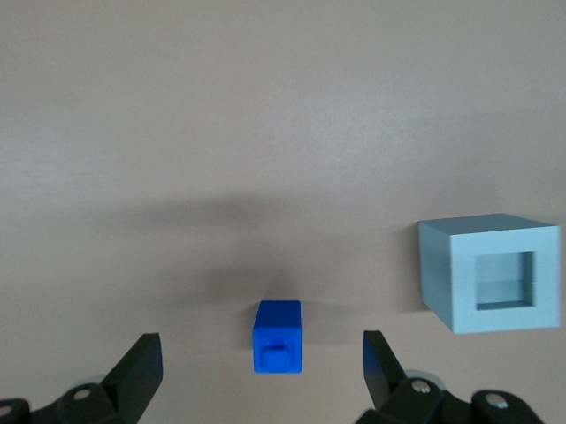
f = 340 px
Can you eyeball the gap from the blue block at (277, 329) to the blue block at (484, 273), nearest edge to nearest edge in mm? 127 millimeters
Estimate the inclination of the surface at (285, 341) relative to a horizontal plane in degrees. 8°
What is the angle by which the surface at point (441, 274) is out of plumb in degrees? 2°
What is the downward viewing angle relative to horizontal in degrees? 83°
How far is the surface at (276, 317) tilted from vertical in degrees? 1°
